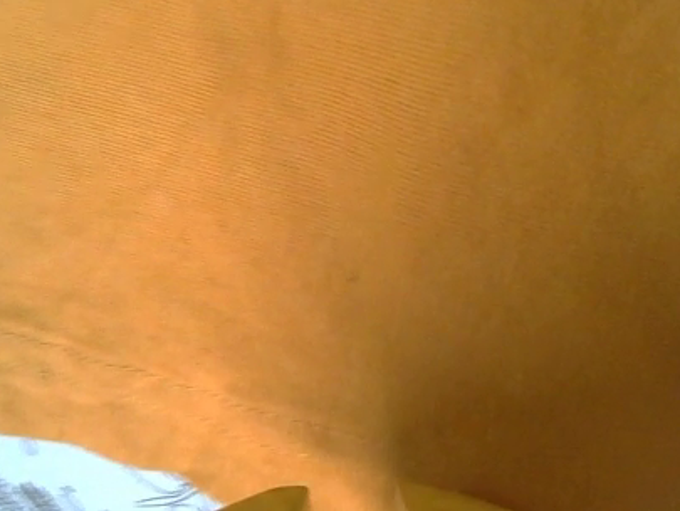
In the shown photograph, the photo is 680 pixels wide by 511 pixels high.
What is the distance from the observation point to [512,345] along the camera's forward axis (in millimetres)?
89

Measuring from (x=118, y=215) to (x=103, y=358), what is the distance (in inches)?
1.17

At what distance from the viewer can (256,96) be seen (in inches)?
3.77

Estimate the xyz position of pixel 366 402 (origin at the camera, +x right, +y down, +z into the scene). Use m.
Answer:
(0.004, 0.023, 0.102)

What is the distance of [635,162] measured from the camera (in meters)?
0.077

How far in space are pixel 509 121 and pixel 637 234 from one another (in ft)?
0.068

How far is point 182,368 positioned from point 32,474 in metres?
0.057

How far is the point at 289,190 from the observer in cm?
9.8

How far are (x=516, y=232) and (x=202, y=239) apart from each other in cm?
5.1

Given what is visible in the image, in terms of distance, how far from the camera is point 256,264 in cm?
10.4

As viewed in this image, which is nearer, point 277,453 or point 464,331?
point 464,331

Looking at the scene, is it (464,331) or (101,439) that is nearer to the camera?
(464,331)

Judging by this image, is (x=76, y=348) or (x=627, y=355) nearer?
(x=627, y=355)

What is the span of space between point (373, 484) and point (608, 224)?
56 millimetres

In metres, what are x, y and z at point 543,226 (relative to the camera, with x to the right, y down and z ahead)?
(0.026, -0.004, 0.084)

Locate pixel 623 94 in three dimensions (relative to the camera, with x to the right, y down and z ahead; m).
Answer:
(0.033, -0.019, 0.076)

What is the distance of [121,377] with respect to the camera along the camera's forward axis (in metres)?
0.124

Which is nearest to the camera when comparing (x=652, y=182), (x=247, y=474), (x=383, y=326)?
(x=652, y=182)

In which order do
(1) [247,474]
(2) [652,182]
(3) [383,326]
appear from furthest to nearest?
(1) [247,474], (3) [383,326], (2) [652,182]

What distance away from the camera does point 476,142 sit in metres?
0.084

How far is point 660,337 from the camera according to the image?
8.1 centimetres

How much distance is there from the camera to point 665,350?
0.081 metres

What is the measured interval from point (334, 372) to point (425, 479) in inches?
0.85
